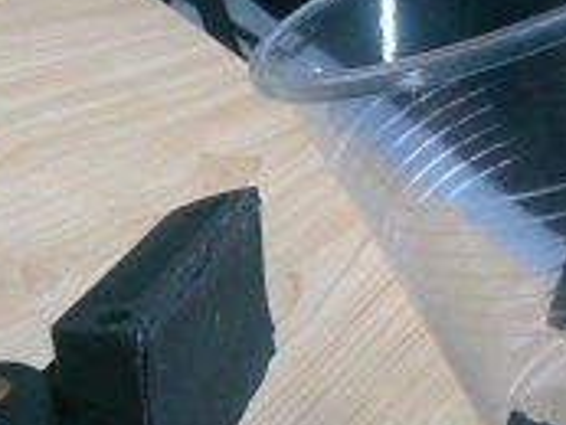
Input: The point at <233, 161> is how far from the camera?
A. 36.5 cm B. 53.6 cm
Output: A
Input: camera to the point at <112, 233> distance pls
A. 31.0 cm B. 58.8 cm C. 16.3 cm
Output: A
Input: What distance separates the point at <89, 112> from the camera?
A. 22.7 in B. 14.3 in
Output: B
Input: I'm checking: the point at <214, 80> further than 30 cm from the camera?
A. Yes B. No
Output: A
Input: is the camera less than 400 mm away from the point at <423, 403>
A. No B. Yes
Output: B
